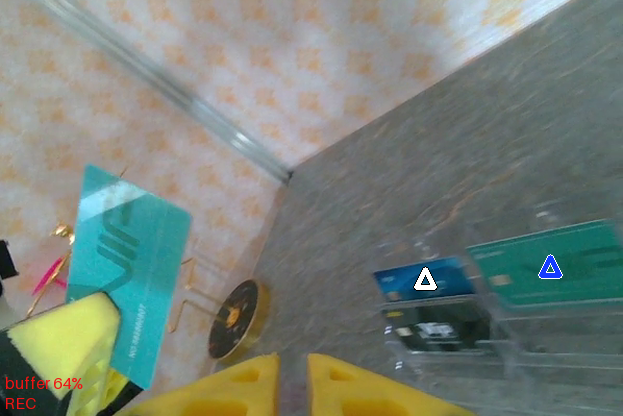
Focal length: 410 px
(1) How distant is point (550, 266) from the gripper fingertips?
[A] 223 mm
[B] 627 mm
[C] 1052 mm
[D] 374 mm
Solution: A
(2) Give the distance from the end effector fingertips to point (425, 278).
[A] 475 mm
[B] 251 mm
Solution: B
